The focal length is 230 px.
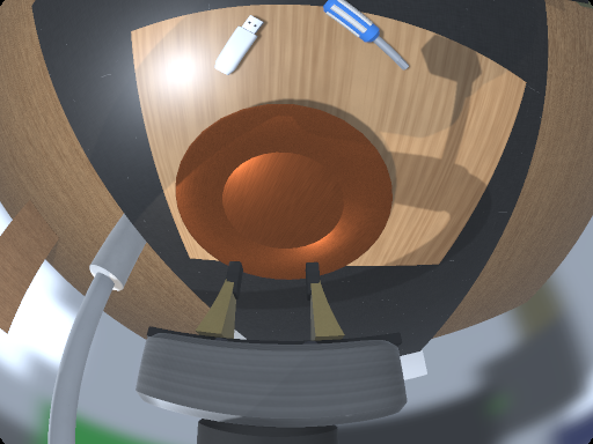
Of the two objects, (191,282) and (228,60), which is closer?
(228,60)

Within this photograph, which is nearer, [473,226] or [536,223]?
[473,226]

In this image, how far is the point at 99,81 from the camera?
0.454 feet

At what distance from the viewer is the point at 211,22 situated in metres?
0.12

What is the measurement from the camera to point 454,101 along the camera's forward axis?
15.8 centimetres

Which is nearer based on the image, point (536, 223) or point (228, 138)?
point (228, 138)

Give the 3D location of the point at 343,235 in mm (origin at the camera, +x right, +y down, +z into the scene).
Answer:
(55, 16, 265)

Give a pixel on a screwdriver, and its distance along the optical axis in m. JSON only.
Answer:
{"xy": [360, 27], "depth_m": 0.114}

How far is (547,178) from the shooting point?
1111 mm

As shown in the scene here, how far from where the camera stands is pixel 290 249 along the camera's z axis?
28.9 centimetres

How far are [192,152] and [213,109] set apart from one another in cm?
4.2

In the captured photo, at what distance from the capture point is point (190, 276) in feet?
1.16

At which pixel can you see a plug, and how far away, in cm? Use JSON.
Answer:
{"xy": [238, 45], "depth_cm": 13.2}

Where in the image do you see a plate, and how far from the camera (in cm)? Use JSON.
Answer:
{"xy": [284, 191], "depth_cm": 23.0}

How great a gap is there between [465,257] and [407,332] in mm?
352

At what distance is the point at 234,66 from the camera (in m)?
0.14

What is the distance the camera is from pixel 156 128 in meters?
0.18

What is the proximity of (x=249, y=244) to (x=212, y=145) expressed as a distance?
0.14 metres

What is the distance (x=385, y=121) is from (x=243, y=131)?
0.12 m

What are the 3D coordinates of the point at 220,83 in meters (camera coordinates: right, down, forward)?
(-0.063, -0.115, 0.159)
